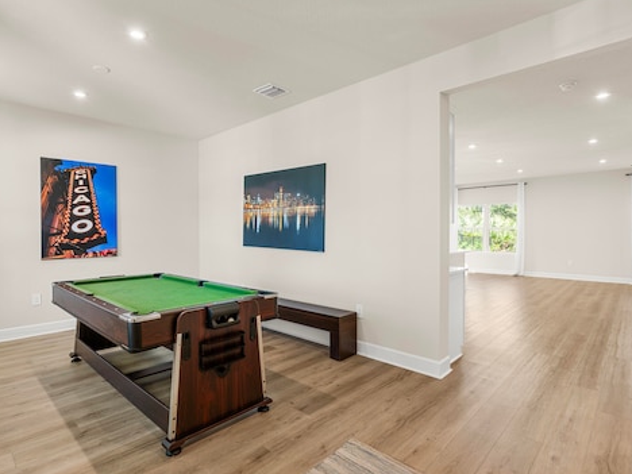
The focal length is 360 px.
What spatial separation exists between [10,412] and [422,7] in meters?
3.90

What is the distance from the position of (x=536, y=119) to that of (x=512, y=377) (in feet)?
10.5

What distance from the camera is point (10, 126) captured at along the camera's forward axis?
3832 millimetres

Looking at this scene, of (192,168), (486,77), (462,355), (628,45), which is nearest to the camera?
(628,45)

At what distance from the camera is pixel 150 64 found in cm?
304

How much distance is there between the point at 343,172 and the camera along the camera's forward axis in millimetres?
3732

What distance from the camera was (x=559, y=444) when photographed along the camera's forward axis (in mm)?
2207

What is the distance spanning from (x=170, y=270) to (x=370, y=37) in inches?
162

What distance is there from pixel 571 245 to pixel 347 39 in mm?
8983

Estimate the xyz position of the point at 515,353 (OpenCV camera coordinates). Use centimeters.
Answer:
(200, 117, 379)

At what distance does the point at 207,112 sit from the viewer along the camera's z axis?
170 inches

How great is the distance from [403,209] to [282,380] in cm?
180

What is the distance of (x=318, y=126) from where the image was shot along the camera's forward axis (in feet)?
13.0

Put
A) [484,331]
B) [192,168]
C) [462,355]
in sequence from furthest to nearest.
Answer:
[192,168] → [484,331] → [462,355]

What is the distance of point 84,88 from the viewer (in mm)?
3488

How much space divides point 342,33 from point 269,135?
2.01 m

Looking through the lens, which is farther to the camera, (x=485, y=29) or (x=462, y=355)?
(x=462, y=355)

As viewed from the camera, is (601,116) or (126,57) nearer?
(126,57)

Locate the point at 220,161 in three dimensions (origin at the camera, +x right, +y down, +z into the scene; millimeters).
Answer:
(-1425, -1121, 5231)

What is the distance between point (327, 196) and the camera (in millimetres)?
3882

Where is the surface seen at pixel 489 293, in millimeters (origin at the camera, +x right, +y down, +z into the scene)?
(3371, 1106, 7296)

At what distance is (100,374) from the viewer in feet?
9.10

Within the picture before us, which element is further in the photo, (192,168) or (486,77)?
(192,168)
